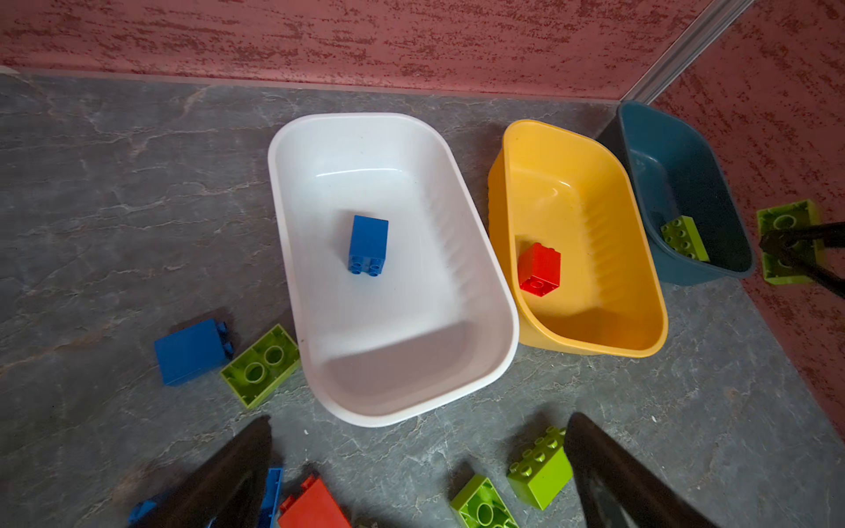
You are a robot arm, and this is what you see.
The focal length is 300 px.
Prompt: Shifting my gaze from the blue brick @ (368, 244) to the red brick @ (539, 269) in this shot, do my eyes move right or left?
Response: Right.

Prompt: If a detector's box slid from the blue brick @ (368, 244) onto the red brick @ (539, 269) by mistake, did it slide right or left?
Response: Right.

